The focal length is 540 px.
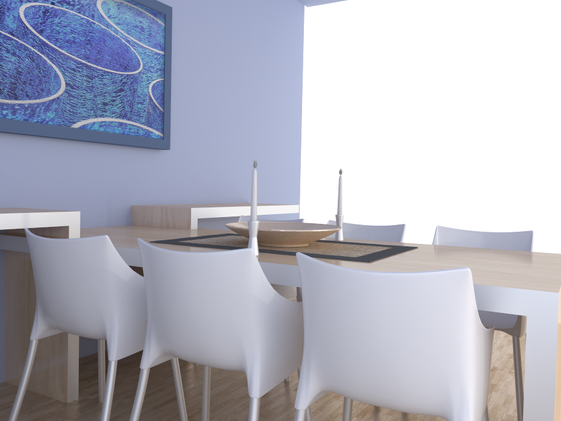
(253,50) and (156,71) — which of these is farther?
(253,50)

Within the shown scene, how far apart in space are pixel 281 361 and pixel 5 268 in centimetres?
162

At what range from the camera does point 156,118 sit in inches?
130

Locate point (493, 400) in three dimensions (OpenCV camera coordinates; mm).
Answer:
(987, 880, 2516)

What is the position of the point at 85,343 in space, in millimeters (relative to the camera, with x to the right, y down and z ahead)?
(-1092, 744, 2989)

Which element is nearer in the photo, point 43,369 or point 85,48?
point 43,369

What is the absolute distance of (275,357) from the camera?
5.26 ft

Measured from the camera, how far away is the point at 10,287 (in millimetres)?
2532

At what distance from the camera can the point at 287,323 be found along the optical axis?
166 cm

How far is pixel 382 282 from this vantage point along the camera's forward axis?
124 cm

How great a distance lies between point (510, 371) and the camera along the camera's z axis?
294 cm

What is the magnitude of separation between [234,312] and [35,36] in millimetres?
1859

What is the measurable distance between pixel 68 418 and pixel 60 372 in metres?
0.24

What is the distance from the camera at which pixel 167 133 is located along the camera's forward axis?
3.39 metres

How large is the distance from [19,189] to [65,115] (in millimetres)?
440

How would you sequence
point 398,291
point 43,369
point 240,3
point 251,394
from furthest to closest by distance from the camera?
point 240,3 > point 43,369 > point 251,394 > point 398,291

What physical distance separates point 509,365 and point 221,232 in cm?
177

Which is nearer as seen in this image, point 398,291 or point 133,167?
point 398,291

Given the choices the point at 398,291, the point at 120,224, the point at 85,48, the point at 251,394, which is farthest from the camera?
the point at 120,224

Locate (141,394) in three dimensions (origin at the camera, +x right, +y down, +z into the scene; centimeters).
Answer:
(-45, 59, 173)

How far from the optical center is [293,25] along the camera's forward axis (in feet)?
16.1

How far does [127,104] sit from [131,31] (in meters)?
0.42

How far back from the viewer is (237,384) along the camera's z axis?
2.62 metres
